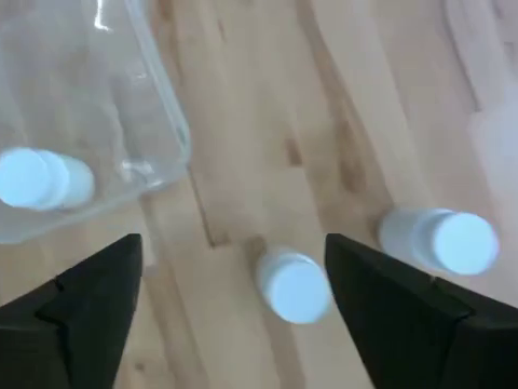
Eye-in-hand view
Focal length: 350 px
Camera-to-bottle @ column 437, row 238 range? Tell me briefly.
Estimated at 7.8 inches.
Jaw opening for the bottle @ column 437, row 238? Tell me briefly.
Roughly 1.4 inches.
